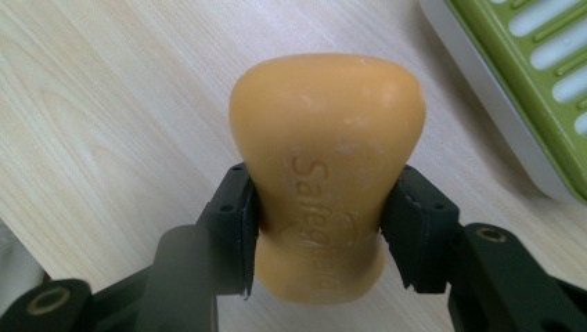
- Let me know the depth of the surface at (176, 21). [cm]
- around 15.6 cm
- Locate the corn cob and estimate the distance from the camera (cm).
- not in frame
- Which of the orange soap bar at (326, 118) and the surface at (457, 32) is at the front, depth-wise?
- the orange soap bar at (326, 118)
